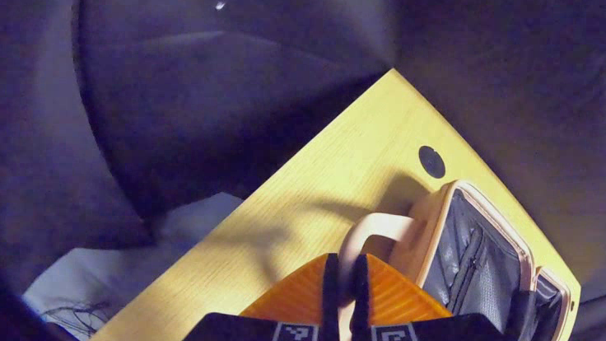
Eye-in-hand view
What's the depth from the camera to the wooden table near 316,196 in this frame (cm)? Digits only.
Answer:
24.3
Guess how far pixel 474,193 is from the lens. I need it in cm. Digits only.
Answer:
22.7
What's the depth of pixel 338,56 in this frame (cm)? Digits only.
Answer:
33.9
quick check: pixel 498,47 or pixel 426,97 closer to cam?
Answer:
pixel 498,47
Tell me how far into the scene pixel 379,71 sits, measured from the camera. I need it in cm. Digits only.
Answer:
37.0
